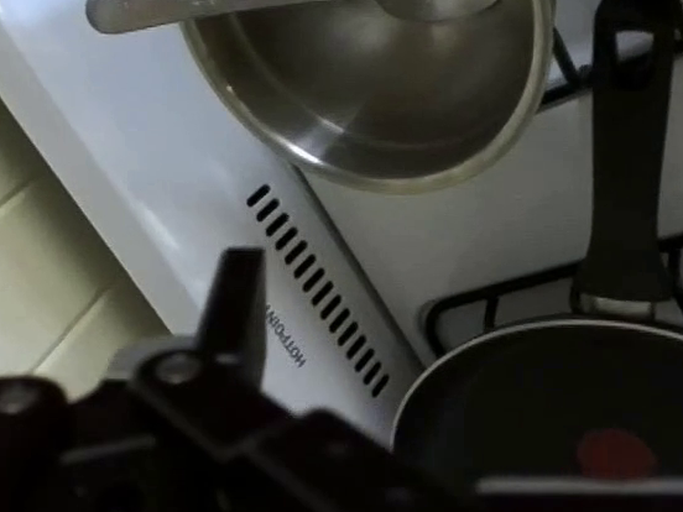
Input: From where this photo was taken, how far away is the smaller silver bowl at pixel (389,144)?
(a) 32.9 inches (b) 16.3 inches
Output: b
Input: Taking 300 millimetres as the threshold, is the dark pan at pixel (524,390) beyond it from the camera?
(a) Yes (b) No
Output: a
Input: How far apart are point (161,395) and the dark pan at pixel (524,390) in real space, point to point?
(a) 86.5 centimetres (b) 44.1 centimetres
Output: b
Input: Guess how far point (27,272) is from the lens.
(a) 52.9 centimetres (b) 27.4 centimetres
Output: a
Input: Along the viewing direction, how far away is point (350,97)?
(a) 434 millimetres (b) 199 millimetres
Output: a
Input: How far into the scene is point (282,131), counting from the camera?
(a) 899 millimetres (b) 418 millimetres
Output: b
